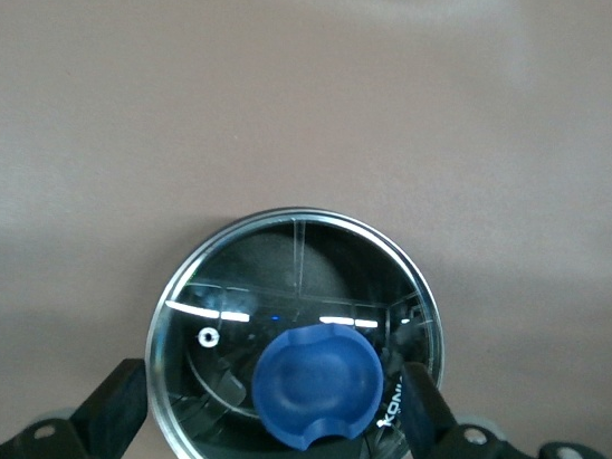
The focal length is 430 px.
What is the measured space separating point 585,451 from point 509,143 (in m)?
0.318

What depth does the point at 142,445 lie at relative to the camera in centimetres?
31.5

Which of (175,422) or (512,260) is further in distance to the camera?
(512,260)

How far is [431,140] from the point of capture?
0.357 meters

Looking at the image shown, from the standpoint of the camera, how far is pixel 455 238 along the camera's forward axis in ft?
1.176

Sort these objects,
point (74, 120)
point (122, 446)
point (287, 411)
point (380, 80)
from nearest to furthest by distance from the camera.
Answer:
point (122, 446)
point (287, 411)
point (74, 120)
point (380, 80)

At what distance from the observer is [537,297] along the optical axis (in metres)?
0.370

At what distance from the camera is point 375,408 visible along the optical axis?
0.203 meters

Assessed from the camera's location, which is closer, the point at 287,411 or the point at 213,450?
the point at 287,411

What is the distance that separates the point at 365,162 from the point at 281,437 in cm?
22.1

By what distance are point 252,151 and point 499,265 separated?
22.5 centimetres

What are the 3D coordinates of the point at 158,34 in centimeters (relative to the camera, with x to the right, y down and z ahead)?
(-11.2, -14.8, 32.3)

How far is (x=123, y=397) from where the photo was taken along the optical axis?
0.132 metres

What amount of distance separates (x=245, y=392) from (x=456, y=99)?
283 millimetres

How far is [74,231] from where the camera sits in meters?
0.310

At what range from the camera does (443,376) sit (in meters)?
0.354

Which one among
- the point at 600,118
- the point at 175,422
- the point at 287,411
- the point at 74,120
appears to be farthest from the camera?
the point at 600,118

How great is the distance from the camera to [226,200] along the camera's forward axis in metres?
0.329

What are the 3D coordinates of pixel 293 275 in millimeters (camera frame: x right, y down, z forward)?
(-10, 34, 326)

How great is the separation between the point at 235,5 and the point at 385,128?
153 mm

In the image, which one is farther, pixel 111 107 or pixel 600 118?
pixel 600 118

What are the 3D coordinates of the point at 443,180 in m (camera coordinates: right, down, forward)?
(0.114, -0.041, 0.358)

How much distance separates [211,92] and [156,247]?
0.409ft
